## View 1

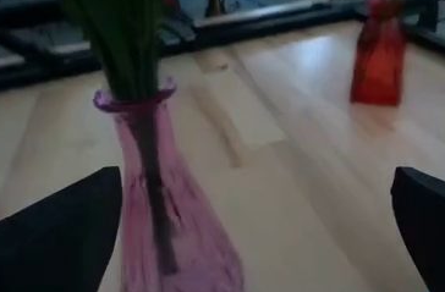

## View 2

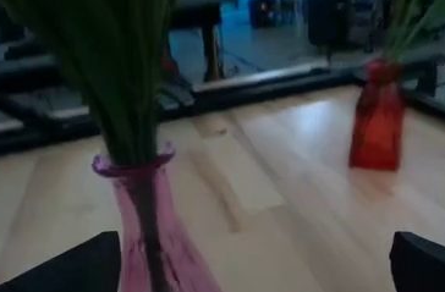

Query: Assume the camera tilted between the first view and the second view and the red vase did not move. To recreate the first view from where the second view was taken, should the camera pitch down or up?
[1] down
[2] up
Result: [1]
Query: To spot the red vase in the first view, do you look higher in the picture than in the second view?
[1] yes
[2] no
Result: [1]
